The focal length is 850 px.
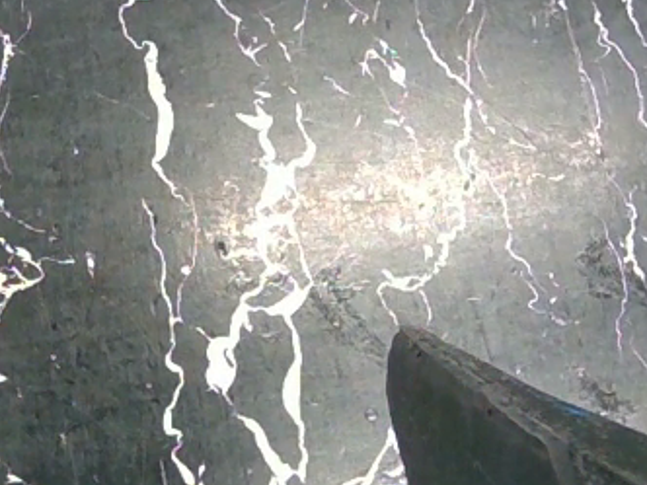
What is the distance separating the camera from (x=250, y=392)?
31.9 cm

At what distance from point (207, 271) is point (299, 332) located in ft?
0.136

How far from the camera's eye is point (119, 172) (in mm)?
322

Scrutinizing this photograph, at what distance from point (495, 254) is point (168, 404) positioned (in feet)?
0.444

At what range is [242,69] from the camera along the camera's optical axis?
1.091ft

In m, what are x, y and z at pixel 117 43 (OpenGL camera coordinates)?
(-0.082, 0.079, -0.328)

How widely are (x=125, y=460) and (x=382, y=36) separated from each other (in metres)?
0.192

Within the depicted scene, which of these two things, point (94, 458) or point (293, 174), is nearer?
point (94, 458)

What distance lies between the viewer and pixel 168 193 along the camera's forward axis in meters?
0.324

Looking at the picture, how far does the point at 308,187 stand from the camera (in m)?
0.330

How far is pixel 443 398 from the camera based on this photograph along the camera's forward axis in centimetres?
12.8

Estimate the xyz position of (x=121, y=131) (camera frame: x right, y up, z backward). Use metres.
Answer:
(-0.079, 0.044, -0.324)

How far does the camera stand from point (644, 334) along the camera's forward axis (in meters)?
0.338

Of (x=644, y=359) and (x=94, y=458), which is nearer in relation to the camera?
(x=94, y=458)

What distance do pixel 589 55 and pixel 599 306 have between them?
0.096m

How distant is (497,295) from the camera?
334 millimetres

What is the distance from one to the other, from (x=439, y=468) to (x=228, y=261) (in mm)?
203

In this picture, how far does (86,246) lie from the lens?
31.8 centimetres

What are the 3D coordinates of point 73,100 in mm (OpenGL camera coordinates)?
(-99, 57, -323)

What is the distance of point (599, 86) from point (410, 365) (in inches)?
9.32

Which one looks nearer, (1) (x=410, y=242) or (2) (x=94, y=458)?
(2) (x=94, y=458)
